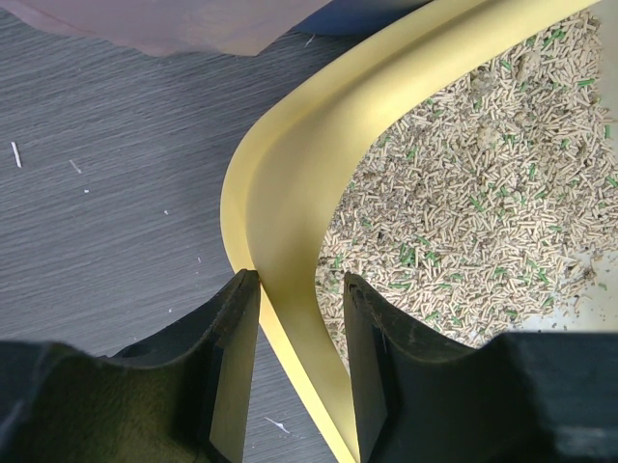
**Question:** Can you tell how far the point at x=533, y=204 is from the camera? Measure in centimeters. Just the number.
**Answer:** 26.4

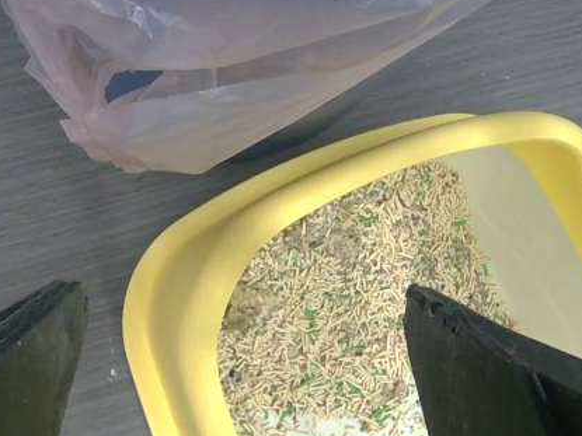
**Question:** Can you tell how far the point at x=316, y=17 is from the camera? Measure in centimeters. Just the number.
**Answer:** 13.2

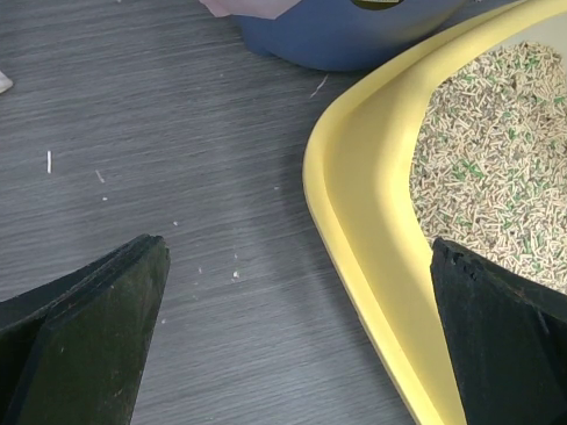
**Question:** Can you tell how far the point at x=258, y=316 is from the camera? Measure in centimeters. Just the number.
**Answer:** 34.9

